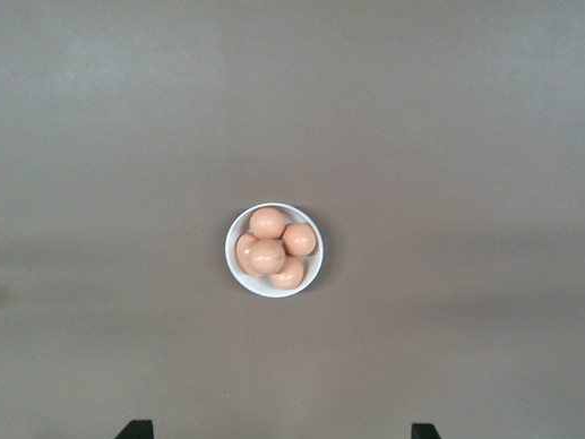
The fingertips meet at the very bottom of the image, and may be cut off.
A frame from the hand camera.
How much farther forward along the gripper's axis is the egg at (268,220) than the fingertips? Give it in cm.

37.0 cm

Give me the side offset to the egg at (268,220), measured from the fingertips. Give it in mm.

41 mm to the left

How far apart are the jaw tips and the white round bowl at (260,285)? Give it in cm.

40.4 cm

